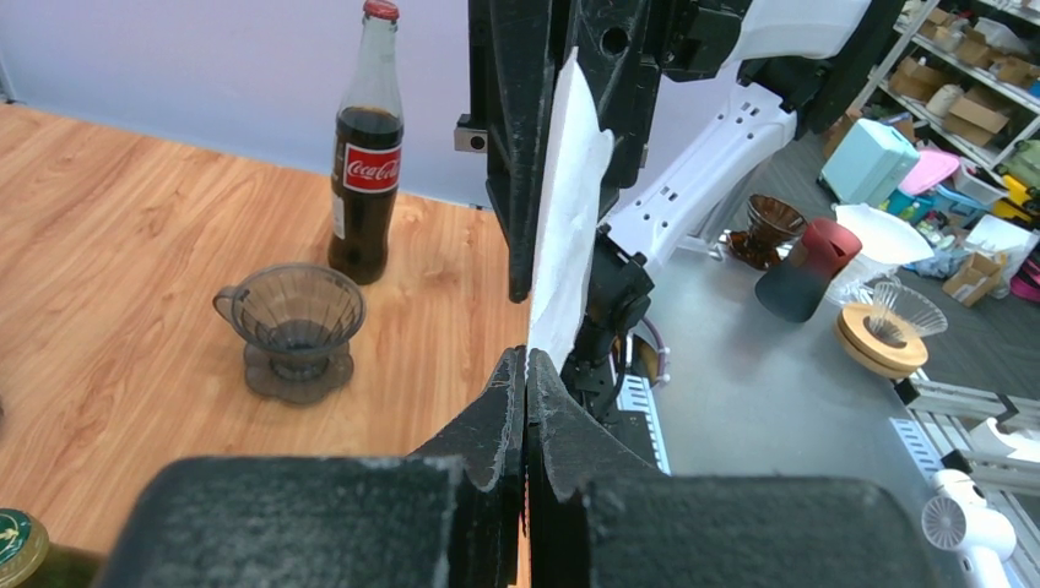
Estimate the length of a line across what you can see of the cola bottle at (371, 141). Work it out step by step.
Physical size ~ 5.7 cm
Opposite edges: (336, 138), (400, 144)
Size in the image = sqrt((400 - 336)**2 + (144 - 138)**2) = 64 px
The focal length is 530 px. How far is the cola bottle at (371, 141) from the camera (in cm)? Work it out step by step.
Distance = focal length * physical size / size in the image = 530 * 5.7 / 64 = 47.2 cm
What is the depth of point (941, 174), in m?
3.238
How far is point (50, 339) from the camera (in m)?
0.441
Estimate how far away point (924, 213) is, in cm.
330.7
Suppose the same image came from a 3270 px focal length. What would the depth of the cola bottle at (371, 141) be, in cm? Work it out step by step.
Distance = focal length * physical size / size in the image = 3270 * 5.7 / 64 = 291.2 cm
